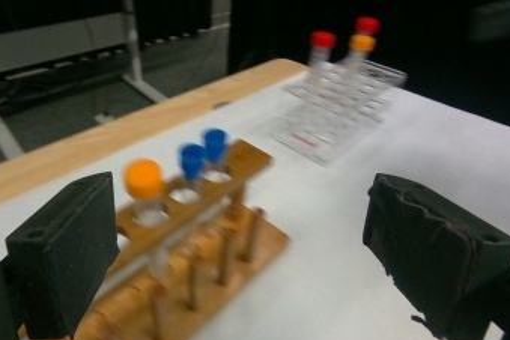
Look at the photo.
[request] Turn the photo upside down with a half-turn. Is the orange-capped tube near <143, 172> then to the right or left of the red cap near <322, 38>?
[reply] right
[request] If the robot exchanged the positions of the orange-capped tube and the red cap near <322, 38>, would the red cap near <322, 38> appear on the left or right of the orange-capped tube?
[reply] left
[request] Which would a lidar pulse from the camera bounce back from later: the red cap near <322, 38> or the orange-capped tube?
[reply] the red cap
[request] With equal real widths, which would appear narrower in the image: the orange-capped tube or the red cap near <322, 38>?
[reply] the red cap
